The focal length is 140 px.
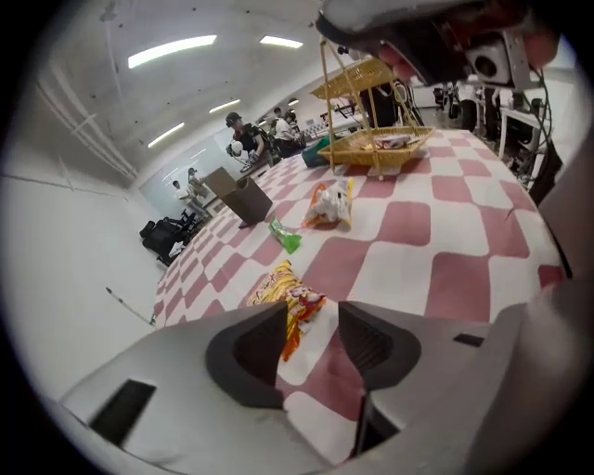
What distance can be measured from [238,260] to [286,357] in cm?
20.4

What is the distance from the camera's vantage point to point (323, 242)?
0.20 metres

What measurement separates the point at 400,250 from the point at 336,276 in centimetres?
7.9

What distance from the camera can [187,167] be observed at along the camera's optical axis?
352.8 centimetres

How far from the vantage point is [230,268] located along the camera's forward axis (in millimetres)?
253

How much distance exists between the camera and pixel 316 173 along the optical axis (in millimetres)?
422

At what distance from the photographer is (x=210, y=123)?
11.670ft

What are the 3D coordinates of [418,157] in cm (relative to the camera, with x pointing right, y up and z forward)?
(26.0, 17.9, 25.3)

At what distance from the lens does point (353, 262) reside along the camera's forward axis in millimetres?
157

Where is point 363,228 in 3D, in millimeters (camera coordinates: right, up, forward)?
(77, 6, 186)

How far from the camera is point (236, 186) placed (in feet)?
1.12

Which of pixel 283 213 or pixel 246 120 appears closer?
pixel 283 213

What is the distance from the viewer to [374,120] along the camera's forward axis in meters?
0.34

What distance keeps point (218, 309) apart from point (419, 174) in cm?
42.7

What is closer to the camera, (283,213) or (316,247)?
(316,247)

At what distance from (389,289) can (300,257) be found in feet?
0.40

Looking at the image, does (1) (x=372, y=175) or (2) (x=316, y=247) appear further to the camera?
(1) (x=372, y=175)
